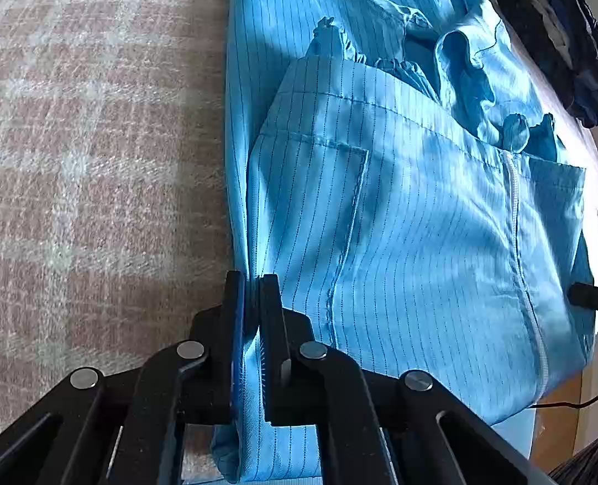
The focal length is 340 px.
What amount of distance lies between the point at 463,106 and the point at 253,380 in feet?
0.68

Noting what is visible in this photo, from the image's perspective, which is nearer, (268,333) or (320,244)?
(268,333)

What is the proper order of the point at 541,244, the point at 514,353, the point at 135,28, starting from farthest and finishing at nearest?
the point at 541,244
the point at 514,353
the point at 135,28

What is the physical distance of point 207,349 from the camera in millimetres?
76

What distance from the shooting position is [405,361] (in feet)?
0.47

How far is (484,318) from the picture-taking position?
0.17 meters

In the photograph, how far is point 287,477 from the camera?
106mm

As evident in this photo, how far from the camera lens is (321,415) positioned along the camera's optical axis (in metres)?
0.07

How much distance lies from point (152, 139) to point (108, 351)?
0.09m

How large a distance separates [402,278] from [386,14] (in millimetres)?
169

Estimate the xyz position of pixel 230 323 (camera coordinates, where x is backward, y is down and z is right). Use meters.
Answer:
(-0.088, 0.022, -0.018)

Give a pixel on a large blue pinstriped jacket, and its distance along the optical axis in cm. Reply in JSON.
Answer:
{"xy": [403, 191], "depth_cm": 14.5}

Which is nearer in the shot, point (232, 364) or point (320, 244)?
point (232, 364)

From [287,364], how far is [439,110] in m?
0.15

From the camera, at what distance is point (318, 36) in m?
0.15

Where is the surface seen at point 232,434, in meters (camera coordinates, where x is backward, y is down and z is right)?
(-0.106, 0.069, -0.020)

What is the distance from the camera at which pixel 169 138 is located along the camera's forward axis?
5.23 inches

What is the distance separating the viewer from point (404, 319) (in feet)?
0.49

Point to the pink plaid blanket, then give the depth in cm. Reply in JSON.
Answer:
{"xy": [37, 113], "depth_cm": 11.2}
